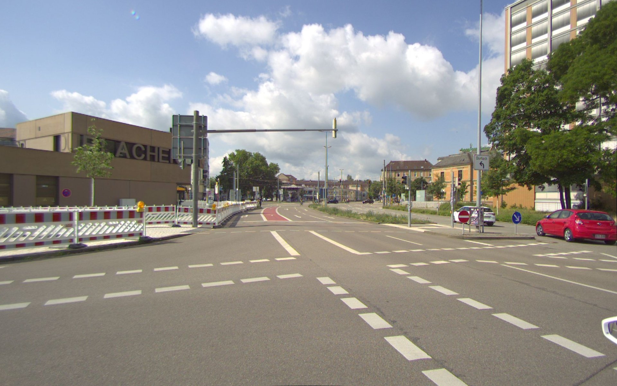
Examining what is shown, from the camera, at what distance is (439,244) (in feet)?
36.8

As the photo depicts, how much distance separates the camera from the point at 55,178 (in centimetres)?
2290

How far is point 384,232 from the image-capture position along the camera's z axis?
14631 mm

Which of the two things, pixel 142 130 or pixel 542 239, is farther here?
pixel 142 130

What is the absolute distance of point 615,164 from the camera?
26.1 meters

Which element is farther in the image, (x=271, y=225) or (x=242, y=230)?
(x=271, y=225)

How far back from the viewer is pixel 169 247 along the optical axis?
31.0ft

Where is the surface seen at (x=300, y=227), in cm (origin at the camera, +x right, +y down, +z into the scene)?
(-52, 156, 1610)

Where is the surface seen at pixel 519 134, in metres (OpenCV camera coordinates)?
(20.91, -5.82, 31.67)

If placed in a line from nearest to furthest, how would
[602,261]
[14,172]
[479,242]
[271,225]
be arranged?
[602,261]
[479,242]
[271,225]
[14,172]

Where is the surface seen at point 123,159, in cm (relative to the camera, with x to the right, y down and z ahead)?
(-1598, -297, 2695)

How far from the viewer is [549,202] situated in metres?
44.4

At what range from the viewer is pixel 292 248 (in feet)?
31.0

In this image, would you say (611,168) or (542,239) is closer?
(542,239)

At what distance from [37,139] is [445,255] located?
3152 centimetres

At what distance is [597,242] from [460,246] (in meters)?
7.01

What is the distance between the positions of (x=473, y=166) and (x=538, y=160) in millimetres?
17944

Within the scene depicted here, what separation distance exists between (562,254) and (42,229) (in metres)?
18.6

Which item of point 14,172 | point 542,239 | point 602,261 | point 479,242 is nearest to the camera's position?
point 602,261

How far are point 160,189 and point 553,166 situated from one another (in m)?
36.4

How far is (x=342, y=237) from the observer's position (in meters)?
12.2

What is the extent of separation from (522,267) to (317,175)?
197ft

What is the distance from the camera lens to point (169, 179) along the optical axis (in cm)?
3106
